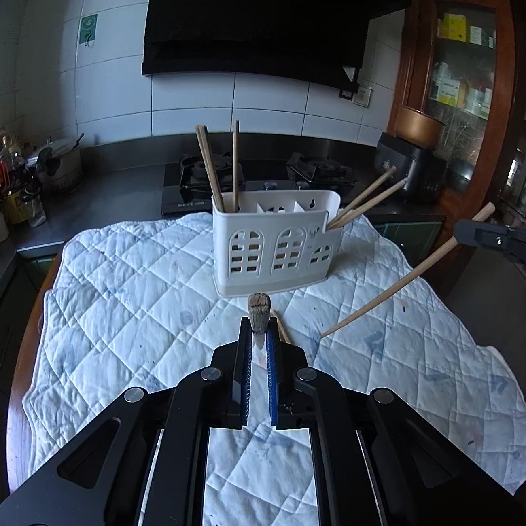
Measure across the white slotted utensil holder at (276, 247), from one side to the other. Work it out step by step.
Real size ≈ 15.4 cm
Edge pixels: (276, 190), (278, 291)
Apparent size = √((278 - 276)² + (291 - 190)²) = 101 px
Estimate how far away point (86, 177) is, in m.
0.776
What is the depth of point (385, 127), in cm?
109.7
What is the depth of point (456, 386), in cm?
25.9
